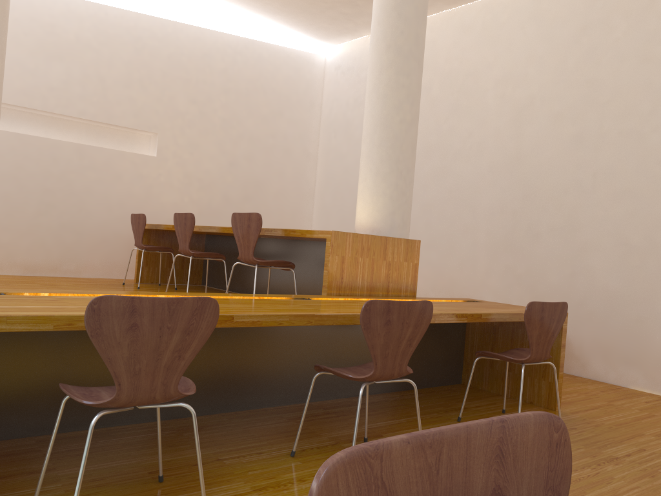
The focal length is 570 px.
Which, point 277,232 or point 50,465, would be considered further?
point 277,232

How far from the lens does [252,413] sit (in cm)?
294

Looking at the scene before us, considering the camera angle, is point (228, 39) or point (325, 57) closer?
point (228, 39)

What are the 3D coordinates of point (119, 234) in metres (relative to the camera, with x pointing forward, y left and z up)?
(6.19, 2.28, 0.14)

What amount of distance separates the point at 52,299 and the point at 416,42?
3.26 metres

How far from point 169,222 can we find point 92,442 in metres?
4.41

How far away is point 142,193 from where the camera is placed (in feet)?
20.8

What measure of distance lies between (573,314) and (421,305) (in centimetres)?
304

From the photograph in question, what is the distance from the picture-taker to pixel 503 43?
18.2ft

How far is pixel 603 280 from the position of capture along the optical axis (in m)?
4.62

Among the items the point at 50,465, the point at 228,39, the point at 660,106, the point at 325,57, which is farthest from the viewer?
the point at 325,57

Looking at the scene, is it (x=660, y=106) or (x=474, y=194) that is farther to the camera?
(x=474, y=194)

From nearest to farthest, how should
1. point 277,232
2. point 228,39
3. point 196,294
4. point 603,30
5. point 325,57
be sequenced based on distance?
point 196,294
point 277,232
point 603,30
point 228,39
point 325,57

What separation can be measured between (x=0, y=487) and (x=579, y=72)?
497 cm

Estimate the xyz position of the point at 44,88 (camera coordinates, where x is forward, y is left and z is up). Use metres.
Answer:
(5.67, 2.83, 1.58)

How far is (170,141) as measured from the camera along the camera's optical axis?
6499mm

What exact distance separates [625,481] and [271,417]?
1618 mm

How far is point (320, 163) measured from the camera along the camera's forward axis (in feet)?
25.4

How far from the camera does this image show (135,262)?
5.84 metres

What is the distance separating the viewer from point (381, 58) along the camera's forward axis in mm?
4297

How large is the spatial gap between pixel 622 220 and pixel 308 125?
4.32 metres

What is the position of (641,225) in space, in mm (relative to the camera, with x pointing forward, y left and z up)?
(4417, -2403, 177)

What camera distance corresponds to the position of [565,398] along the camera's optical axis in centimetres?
386
